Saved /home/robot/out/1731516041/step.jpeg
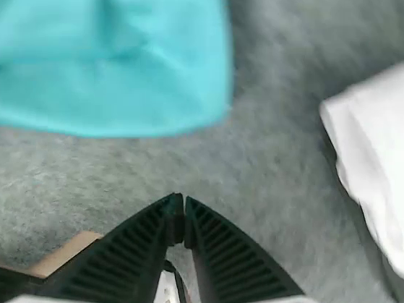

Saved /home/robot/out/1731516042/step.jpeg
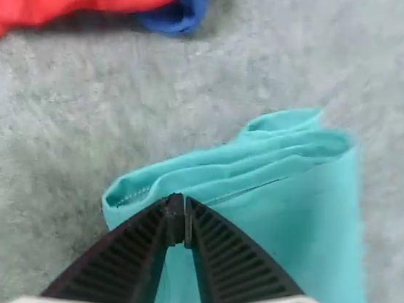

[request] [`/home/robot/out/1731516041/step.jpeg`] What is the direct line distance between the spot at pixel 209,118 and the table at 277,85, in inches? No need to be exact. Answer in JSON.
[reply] {"result_in": 2}
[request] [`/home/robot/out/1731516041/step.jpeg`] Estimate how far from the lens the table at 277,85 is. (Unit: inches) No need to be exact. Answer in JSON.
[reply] {"result_in": 9}
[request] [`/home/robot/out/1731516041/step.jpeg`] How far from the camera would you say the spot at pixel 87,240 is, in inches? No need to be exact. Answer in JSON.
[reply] {"result_in": 10}
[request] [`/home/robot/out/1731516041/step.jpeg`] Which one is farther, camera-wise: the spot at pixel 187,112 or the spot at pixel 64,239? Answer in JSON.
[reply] {"result": "spot at pixel 64,239"}
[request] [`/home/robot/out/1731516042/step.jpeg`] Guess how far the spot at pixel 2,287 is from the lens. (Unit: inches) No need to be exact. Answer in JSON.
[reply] {"result_in": 7}
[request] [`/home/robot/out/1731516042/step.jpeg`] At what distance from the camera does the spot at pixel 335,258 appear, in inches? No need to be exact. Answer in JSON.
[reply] {"result_in": 7}
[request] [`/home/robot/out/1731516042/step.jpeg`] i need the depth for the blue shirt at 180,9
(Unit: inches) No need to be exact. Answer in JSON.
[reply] {"result_in": 7}
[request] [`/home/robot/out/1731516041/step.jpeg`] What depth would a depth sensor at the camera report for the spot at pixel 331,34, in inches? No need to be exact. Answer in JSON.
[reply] {"result_in": 8}
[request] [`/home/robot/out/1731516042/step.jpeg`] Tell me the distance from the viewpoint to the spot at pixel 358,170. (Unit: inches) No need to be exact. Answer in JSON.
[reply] {"result_in": 8}
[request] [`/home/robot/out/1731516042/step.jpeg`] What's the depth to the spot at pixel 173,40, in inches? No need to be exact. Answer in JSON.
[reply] {"result_in": 7}
